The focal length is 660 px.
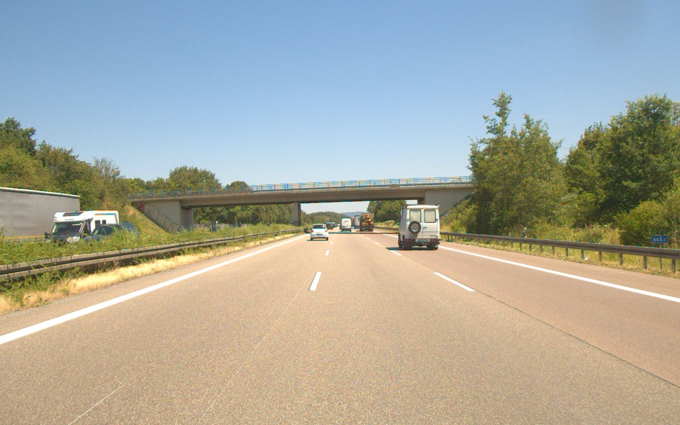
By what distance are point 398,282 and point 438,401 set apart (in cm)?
1176

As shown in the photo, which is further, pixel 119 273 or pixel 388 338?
pixel 119 273

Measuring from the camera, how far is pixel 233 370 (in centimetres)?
692

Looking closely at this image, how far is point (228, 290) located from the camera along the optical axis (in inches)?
601

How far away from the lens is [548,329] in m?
9.56

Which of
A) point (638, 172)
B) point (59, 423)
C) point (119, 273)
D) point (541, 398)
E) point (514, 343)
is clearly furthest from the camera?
point (638, 172)

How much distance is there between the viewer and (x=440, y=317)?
10.8 meters

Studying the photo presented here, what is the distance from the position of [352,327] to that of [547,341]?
9.53ft

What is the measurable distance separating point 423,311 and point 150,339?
15.9 feet

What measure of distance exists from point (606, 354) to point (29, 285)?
11.6 m

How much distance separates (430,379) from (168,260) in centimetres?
2013

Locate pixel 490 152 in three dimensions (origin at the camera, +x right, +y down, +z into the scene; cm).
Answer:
(1306, -491, 5704)

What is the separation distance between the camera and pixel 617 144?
4755cm

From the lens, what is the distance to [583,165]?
6586cm

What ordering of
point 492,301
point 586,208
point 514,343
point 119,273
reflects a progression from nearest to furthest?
1. point 514,343
2. point 492,301
3. point 119,273
4. point 586,208

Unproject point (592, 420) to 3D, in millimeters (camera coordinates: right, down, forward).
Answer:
(1999, 1571, 5183)

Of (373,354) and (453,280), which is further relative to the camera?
(453,280)

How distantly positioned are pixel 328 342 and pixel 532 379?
9.49 feet

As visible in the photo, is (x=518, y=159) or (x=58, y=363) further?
(x=518, y=159)

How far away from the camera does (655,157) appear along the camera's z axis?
4339 cm

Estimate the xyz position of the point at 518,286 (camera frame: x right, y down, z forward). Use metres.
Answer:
(4.37, 1.74, 16.09)

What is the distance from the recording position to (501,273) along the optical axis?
20172 mm

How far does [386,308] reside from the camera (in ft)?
39.3
